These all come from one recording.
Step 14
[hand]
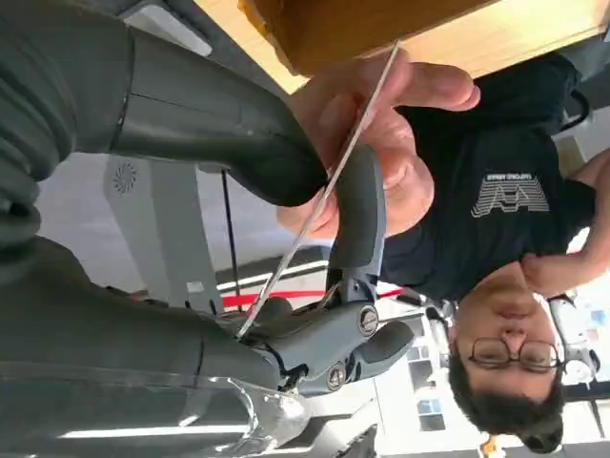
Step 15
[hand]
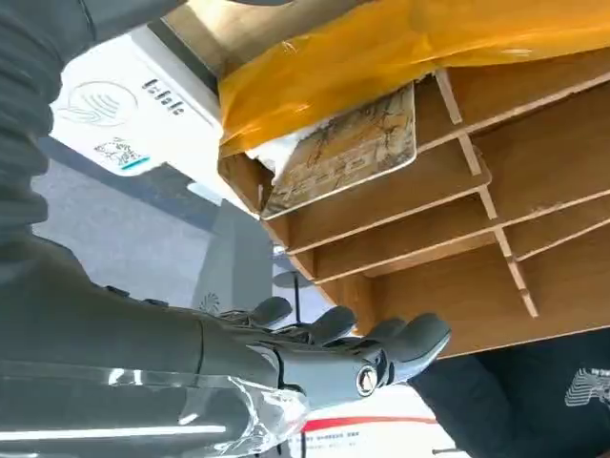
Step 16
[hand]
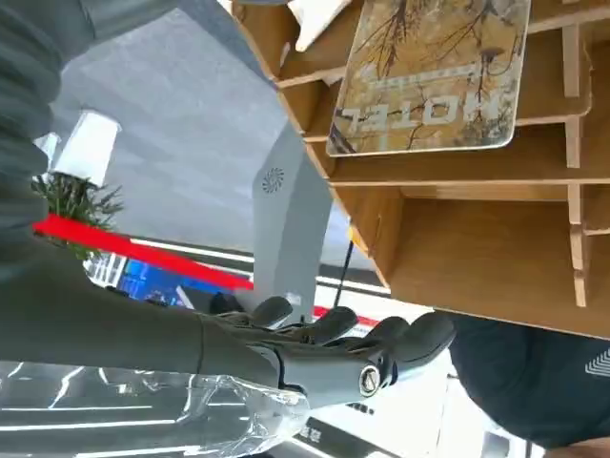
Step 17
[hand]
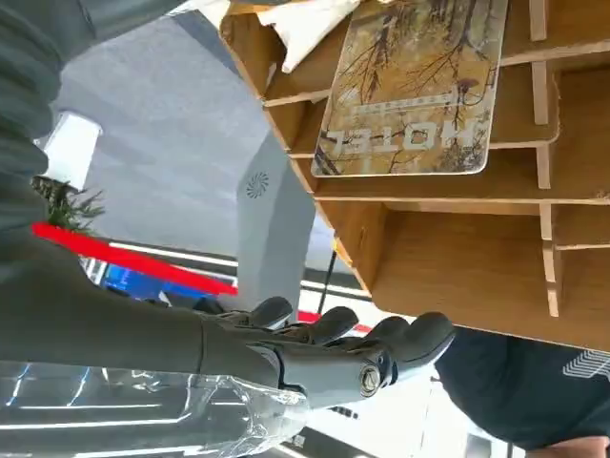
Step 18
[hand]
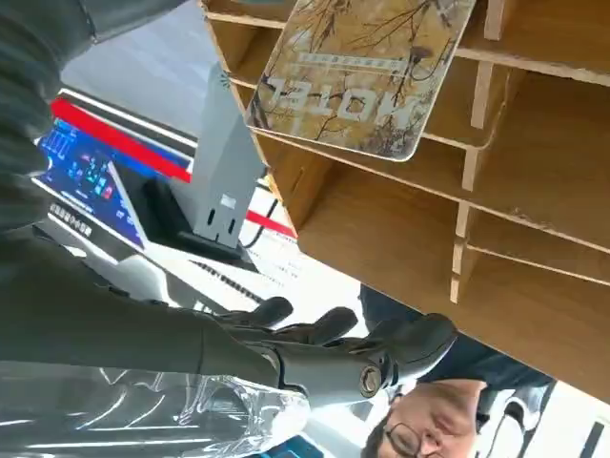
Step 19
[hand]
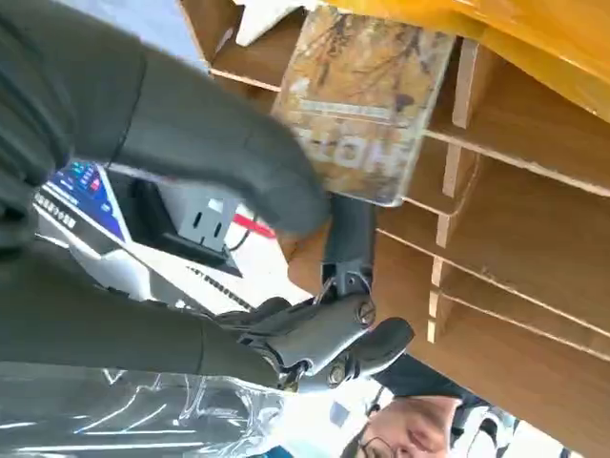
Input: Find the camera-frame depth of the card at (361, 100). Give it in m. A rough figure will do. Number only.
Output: 0.1
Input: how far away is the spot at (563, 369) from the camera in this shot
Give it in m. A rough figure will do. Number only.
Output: 0.2
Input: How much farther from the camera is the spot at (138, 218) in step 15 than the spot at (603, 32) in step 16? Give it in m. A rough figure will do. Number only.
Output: 1.8
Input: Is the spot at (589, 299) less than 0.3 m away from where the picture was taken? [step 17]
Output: yes
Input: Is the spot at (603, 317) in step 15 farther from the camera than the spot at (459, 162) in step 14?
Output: no
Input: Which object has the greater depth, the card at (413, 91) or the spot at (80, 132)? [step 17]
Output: spot at (80, 132)
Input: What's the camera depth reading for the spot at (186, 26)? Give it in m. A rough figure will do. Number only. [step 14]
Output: 1.4
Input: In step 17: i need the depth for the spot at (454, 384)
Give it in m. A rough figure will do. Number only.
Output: 0.7
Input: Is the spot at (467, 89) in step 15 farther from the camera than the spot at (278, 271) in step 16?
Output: no
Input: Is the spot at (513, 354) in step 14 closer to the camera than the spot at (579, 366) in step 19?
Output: no
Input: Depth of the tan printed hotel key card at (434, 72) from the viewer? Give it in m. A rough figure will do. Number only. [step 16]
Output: 0.1
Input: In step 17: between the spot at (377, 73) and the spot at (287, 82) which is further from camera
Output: spot at (287, 82)
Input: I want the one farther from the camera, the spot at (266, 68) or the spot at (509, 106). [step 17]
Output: spot at (266, 68)
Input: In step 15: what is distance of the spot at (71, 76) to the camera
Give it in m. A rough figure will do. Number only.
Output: 0.2
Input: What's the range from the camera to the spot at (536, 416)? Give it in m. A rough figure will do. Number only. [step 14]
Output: 0.7
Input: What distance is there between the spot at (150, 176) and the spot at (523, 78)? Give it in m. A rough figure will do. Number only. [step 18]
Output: 1.3
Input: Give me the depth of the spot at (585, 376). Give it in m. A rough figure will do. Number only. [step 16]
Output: 0.6
